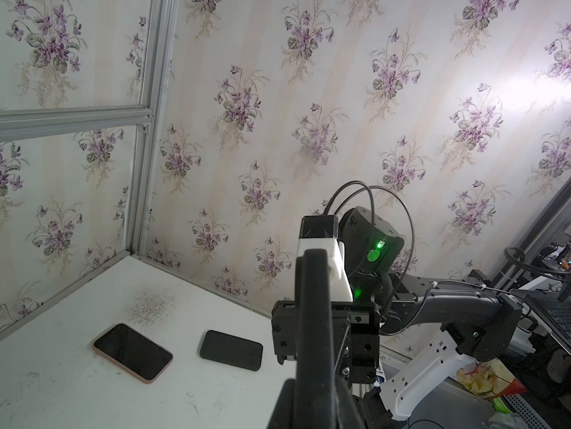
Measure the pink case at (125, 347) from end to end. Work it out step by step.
True size ~ 15.2 cm
Endpoints: (103, 334), (162, 371)
Size in the image = sqrt((162 - 103)**2 + (371 - 334)**2) = 70 px
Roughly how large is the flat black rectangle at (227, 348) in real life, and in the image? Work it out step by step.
True size ~ 15.4 cm
Endpoints: (201, 342), (261, 357)
Size in the image = sqrt((261 - 201)**2 + (357 - 342)**2) = 62 px
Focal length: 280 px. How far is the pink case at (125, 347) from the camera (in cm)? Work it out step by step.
Distance = focal length * true size / size in the image = 280 * 15.2 / 70 = 60.8 cm
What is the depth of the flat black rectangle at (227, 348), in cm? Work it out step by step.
Distance = focal length * true size / size in the image = 280 * 15.4 / 62 = 69.5 cm
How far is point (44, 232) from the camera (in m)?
0.592
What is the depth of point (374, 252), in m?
0.314
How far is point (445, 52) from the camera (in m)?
0.620
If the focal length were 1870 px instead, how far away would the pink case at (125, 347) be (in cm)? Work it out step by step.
Distance = focal length * true size / size in the image = 1870 * 15.2 / 70 = 406.1 cm
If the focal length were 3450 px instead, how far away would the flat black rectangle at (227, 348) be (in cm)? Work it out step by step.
Distance = focal length * true size / size in the image = 3450 * 15.4 / 62 = 856.9 cm
